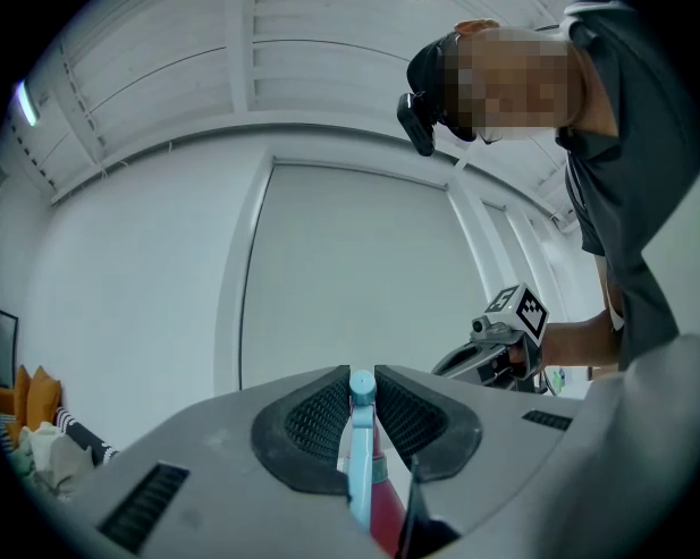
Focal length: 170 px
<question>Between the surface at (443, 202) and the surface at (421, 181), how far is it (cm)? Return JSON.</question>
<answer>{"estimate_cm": 25.0}</answer>
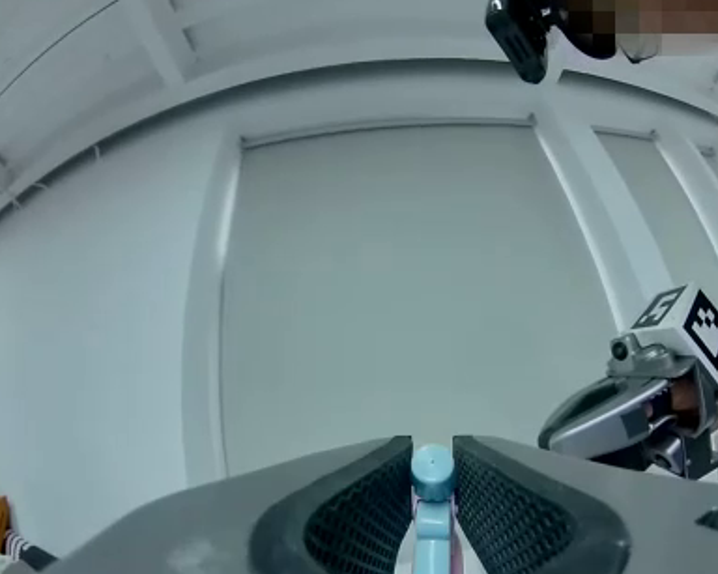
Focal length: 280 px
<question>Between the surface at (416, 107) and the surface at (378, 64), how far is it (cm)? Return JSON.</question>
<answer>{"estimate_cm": 27.6}</answer>
